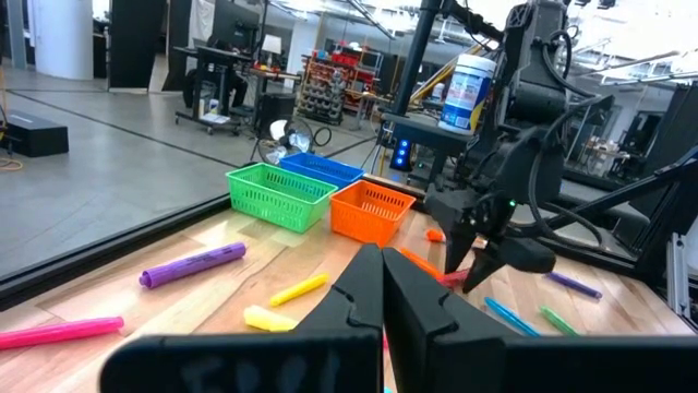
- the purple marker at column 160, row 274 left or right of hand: left
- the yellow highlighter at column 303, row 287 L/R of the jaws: left
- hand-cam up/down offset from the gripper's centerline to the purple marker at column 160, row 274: 10.0 centimetres down
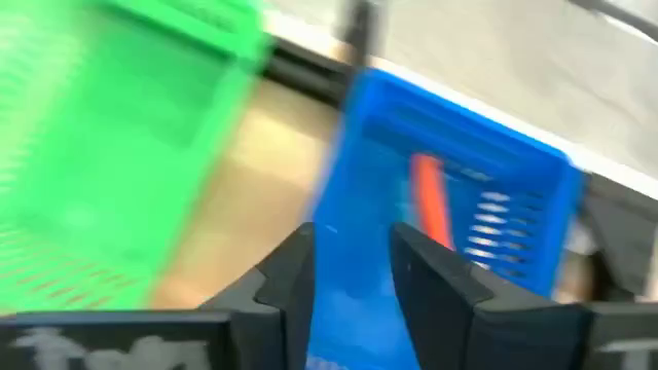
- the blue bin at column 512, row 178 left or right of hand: right
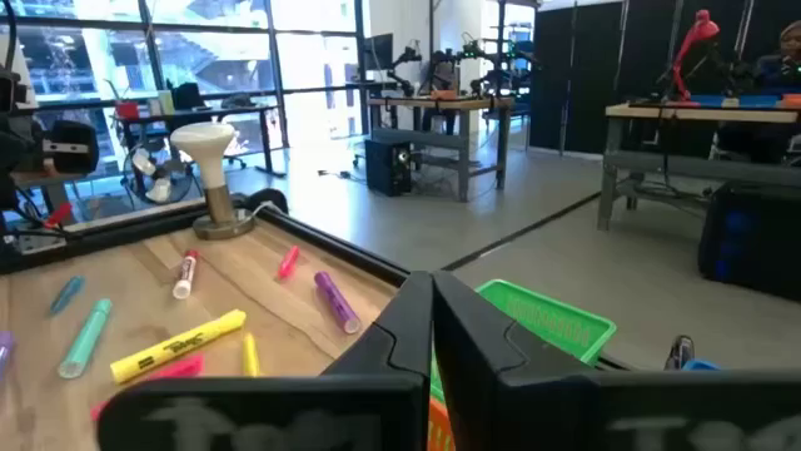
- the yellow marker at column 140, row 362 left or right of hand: left
